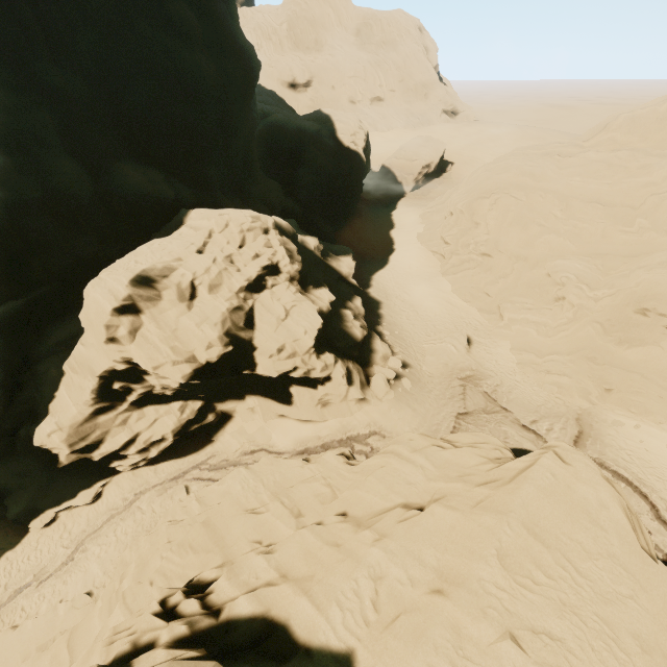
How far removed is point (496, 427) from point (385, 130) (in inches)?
2578

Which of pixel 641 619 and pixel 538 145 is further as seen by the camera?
pixel 538 145

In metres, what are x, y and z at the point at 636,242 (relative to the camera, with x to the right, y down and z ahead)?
(21.46, -6.46, 23.64)

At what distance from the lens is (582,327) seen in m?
23.3

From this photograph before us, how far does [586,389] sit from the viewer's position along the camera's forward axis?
72.8ft

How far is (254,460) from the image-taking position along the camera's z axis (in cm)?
2075

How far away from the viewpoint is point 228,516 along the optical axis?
34.7ft

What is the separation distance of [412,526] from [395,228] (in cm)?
4017

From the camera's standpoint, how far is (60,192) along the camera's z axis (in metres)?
19.3

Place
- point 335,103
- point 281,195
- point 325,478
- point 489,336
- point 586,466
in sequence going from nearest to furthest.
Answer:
point 586,466 → point 325,478 → point 489,336 → point 281,195 → point 335,103

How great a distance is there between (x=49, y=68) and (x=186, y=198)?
34.4 feet

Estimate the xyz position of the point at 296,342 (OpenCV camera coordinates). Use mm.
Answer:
(-2016, 483, 18172)

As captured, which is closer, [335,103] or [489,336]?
[489,336]

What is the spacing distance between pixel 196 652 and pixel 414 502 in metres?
5.45

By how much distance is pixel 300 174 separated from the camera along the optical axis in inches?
1543

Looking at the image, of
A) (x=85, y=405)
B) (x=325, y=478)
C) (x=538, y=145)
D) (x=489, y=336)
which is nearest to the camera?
(x=325, y=478)

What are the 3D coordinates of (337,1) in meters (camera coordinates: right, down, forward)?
(0.76, -69.11, 69.44)

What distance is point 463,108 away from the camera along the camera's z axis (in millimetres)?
69188

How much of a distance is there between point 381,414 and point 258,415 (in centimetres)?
792

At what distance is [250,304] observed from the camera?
18.3 meters

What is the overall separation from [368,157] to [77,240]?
124 feet

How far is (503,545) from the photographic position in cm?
630

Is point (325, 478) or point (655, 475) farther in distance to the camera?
point (655, 475)
